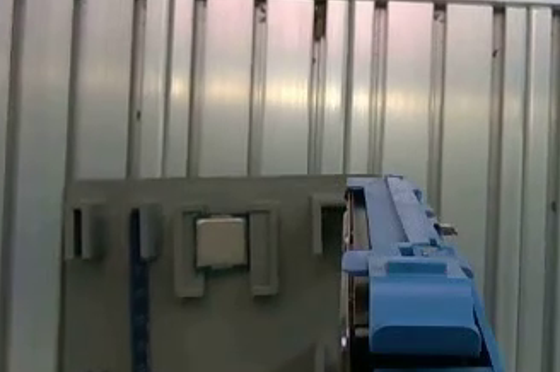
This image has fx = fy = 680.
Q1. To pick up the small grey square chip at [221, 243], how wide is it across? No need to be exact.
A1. It's about 3cm across.

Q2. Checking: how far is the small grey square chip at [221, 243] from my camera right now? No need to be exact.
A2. Roughly 43cm.

